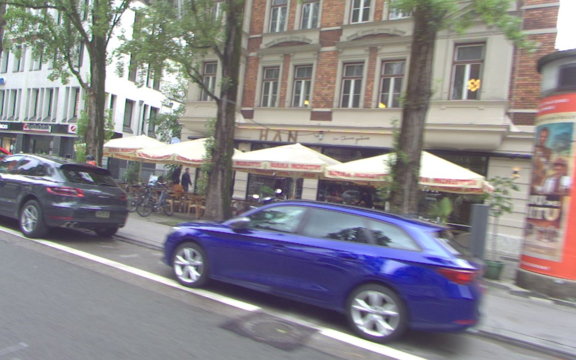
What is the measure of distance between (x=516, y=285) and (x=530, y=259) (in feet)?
2.04

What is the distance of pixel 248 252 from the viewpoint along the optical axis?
5.28 meters

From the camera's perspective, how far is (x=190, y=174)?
2233cm

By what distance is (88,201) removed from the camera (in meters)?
7.76

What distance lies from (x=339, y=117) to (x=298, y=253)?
13911 millimetres

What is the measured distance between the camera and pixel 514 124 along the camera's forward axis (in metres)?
15.1

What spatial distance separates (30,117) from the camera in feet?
101

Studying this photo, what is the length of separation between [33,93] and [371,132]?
89.3 feet

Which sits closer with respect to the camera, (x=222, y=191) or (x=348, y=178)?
(x=348, y=178)

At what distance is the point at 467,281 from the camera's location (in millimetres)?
4373

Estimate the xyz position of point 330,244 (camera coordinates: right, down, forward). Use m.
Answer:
(0.51, 0.75, 4.91)

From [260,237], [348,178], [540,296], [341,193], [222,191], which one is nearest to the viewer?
[260,237]

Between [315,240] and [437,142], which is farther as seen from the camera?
[437,142]

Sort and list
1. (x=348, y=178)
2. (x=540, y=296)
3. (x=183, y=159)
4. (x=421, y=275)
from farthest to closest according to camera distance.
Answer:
(x=183, y=159) > (x=348, y=178) > (x=540, y=296) > (x=421, y=275)

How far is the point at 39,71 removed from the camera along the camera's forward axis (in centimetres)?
3037

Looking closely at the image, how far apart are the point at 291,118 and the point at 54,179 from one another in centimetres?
1302

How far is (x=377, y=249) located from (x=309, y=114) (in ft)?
48.7

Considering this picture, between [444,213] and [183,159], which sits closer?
[444,213]

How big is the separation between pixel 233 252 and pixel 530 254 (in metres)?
6.55

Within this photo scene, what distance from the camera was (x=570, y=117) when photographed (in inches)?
324

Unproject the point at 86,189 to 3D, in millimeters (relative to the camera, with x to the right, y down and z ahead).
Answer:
(-3928, 184, 7771)

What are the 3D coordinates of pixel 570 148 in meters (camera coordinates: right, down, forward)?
(5.46, -0.59, 8.19)

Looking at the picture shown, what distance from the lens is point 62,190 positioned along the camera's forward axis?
7526 millimetres
